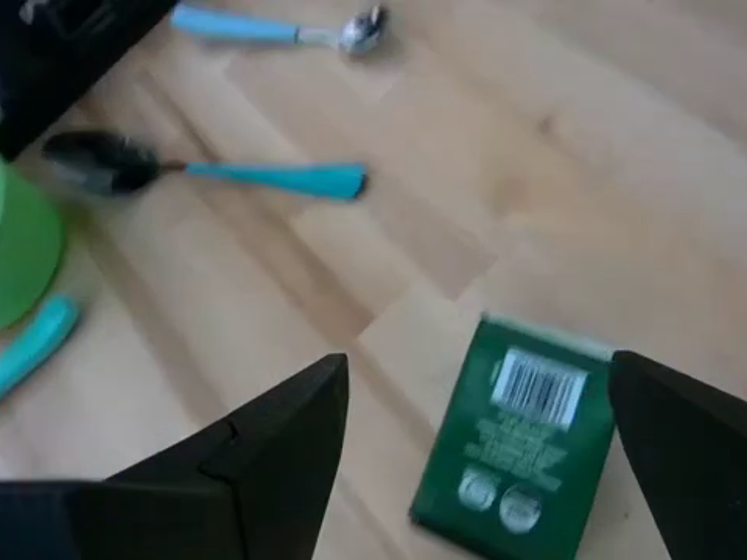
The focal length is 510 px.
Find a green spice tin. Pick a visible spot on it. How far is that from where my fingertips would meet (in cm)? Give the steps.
Where the fingertips would meet: pixel (480, 373), depth ≈ 11.0 cm
Green spice tin: pixel (515, 448), depth ≈ 17.4 cm
Forward = object depth − fingertip depth = 17.4 − 11.0 = 6.4 cm
Right of the fingertips ≈ 1.8 cm
Down from the fingertips ≈ 3.8 cm
Straight-line distance = √(forward² + right² + down²) = √(6.4² + 1.8² + 3.8²) = 7.7 cm
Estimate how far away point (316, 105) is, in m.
0.289
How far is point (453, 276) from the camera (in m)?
0.233
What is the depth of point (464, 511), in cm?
17.2
